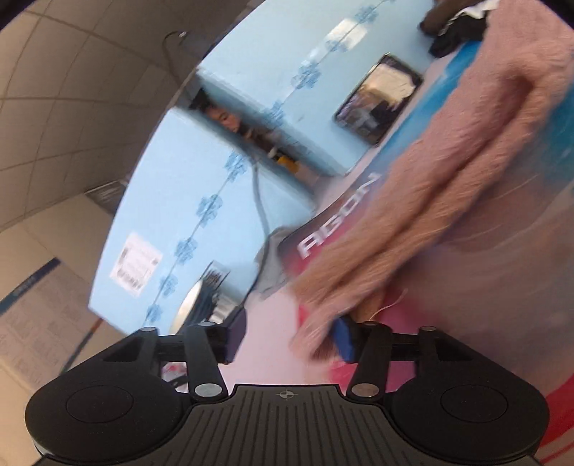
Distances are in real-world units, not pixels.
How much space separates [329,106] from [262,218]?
0.644 ft

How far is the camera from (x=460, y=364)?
6.2 cm

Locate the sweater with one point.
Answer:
(431, 186)

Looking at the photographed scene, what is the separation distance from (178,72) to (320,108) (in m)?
3.435

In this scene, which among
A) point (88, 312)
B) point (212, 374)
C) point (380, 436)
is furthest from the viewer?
point (88, 312)

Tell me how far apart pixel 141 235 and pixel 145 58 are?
2.688m

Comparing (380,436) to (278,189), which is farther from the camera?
(278,189)

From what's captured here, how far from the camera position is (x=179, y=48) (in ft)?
7.513

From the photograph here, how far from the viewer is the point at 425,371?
0.209 ft

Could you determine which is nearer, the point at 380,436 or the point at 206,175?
the point at 380,436

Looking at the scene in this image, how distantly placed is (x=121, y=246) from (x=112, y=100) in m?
2.527

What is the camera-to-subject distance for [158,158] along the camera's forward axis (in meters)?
0.379

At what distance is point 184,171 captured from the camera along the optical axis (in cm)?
38.7

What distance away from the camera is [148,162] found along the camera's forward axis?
384mm

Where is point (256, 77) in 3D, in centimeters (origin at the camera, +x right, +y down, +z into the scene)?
(-4.5, -24.0, 32.3)

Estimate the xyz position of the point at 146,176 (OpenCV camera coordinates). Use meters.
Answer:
(-0.239, -0.118, 0.394)

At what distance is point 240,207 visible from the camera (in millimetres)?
406

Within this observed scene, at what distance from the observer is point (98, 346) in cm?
155.5
